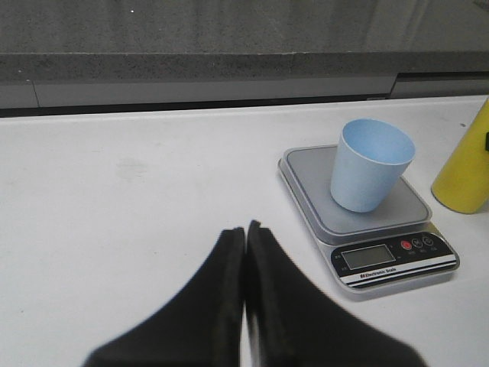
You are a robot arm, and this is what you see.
**Estimate the true distance between the scale at column 387, row 248 and the cup at column 374, row 153. A rough figure will do.**
~4 inches

**Compute the real length of the cup at column 374, row 153. A rough figure will do.**
~4 inches

**With the gripper opened to 6 inches, will the cup at column 374, row 153 fit between the fingers?**
Yes

